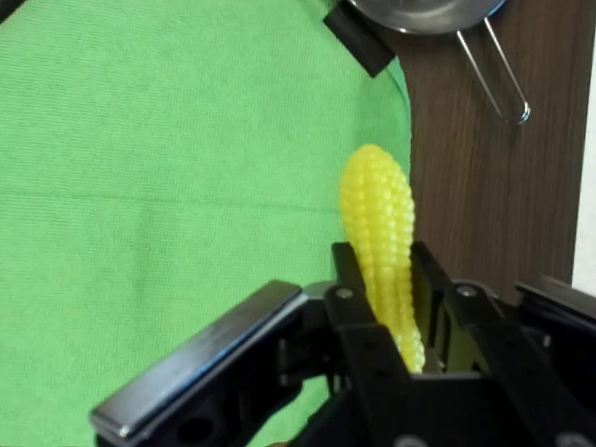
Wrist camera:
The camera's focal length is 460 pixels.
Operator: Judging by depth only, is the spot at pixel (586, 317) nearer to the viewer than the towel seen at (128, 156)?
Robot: yes
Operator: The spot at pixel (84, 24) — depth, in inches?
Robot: roughly 10.5in
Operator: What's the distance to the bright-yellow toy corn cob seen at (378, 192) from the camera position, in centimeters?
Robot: roughly 16.2cm
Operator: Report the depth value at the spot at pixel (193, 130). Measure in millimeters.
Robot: roughly 273mm
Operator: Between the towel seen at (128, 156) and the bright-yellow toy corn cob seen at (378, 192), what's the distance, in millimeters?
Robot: roughly 169mm
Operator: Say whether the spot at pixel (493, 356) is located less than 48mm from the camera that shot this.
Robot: no
